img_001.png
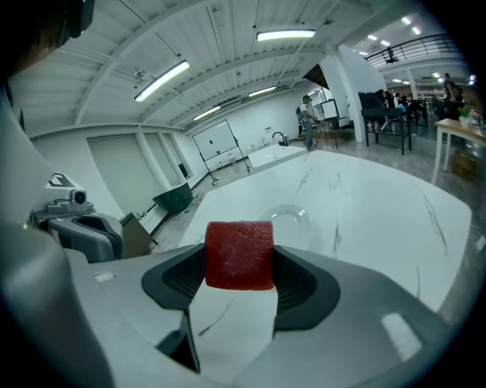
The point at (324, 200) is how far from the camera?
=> The point at (324, 200) has a depth from the camera of 0.25 metres.
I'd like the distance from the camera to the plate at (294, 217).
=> The range from the camera to the plate at (294, 217) is 0.24 metres.
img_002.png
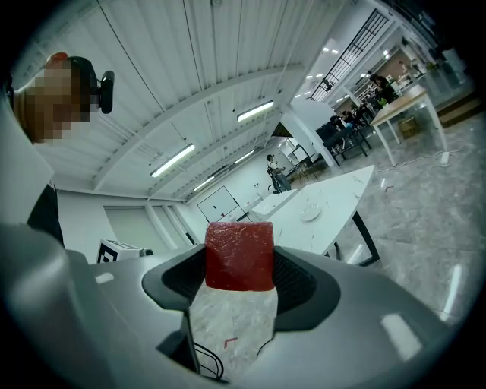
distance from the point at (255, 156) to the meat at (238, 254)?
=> In the real scene, the point at (255, 156) and the meat at (238, 254) are separated by 5.22 metres, point to point.
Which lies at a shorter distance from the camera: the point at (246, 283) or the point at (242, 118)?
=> Of the point at (246, 283) and the point at (242, 118), the lower depth value goes to the point at (246, 283).
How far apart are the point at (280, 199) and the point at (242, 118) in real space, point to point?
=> The point at (280, 199) and the point at (242, 118) sit about 2.20 metres from each other.
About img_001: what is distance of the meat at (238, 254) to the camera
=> The z-distance from the camera to the meat at (238, 254) is 0.09 metres.
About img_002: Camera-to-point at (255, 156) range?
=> Seen from the camera, the point at (255, 156) lies at a depth of 5.00 metres.
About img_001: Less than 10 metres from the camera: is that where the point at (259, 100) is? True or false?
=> true
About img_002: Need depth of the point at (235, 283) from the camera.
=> The z-distance from the camera to the point at (235, 283) is 0.08 metres.
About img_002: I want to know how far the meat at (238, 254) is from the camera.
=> The meat at (238, 254) lies at roughly 0.09 metres from the camera.
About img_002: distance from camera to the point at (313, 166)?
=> The point at (313, 166) lies at roughly 4.29 metres from the camera.
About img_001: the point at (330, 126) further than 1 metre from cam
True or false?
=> true
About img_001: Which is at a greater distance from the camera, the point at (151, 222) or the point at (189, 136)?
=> For the point at (151, 222) versus the point at (189, 136), the deeper object is the point at (189, 136).
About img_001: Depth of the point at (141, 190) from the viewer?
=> The camera sees the point at (141, 190) at a depth of 2.49 metres.
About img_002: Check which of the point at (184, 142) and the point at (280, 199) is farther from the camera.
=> Of the point at (184, 142) and the point at (280, 199), the more remote from the camera is the point at (184, 142).
